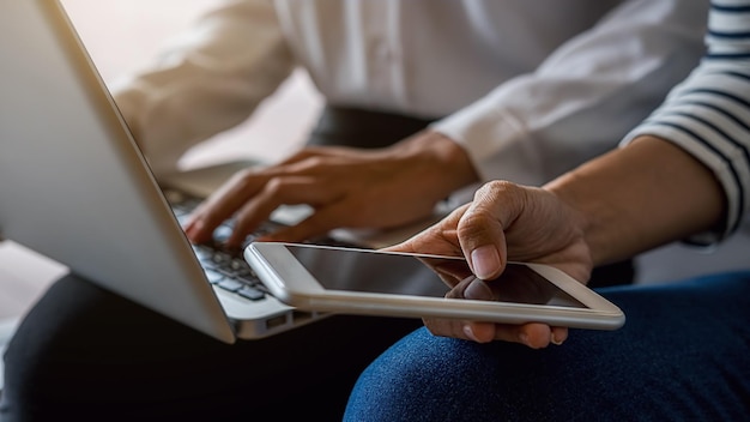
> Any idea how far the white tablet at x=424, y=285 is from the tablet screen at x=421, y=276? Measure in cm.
Roughly 2.4 cm.
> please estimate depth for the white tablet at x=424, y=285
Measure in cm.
The white tablet at x=424, y=285 sits about 69.9 cm away.
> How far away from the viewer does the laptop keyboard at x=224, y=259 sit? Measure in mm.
Close to 883 mm.
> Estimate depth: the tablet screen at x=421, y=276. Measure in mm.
Estimated at 722 mm.
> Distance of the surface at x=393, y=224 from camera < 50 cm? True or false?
false
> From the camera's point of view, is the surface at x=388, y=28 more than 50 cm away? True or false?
true
